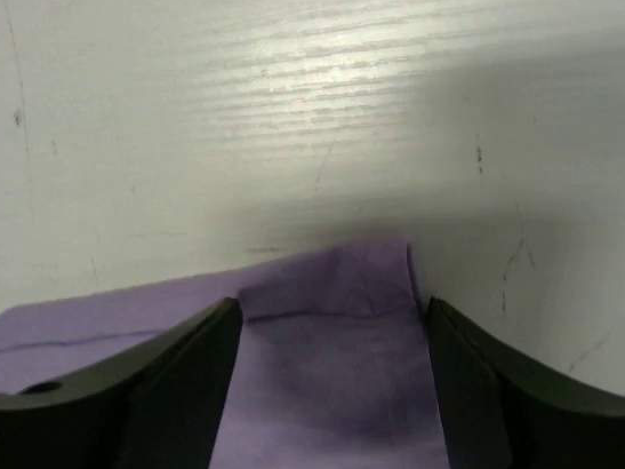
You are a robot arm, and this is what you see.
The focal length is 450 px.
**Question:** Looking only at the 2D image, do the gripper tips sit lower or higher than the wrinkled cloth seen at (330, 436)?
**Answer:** The gripper tips are higher in the 2D image.

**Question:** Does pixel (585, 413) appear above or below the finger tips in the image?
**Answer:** In the image, pixel (585, 413) is below the finger tips.

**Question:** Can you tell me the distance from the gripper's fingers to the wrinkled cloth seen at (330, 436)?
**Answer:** The fingertips are 5.9 centimeters from the wrinkled cloth seen at (330, 436).

